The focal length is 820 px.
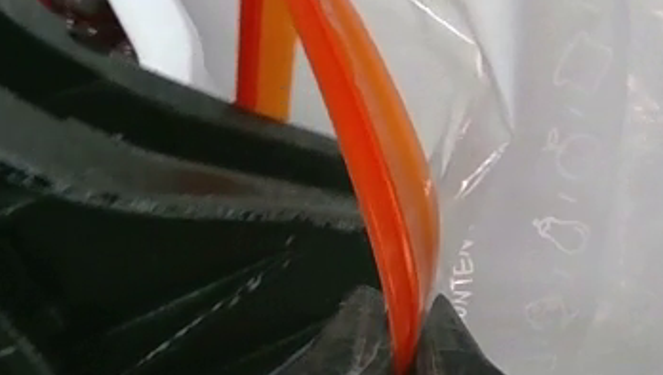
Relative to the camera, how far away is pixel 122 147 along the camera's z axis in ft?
0.47

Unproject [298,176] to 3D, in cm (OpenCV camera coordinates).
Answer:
(-0.7, -0.2, 17.9)

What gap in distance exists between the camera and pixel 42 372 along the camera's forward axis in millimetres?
140

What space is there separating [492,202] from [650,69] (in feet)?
0.33

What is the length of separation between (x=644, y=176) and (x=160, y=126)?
0.28 meters

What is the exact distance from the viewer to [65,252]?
144mm

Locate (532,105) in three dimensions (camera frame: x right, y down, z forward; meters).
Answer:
(0.100, -0.041, 0.401)

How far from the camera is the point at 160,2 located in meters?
0.31

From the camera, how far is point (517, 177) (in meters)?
0.40

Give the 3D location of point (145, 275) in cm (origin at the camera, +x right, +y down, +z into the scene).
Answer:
(-3.3, 1.6, 15.3)

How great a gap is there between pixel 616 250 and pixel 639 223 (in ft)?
0.05

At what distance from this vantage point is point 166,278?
0.508 ft

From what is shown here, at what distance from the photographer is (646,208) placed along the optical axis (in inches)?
14.65

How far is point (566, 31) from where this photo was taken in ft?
1.32

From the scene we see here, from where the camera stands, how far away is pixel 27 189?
0.13m

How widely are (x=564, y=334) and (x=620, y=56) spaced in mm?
138
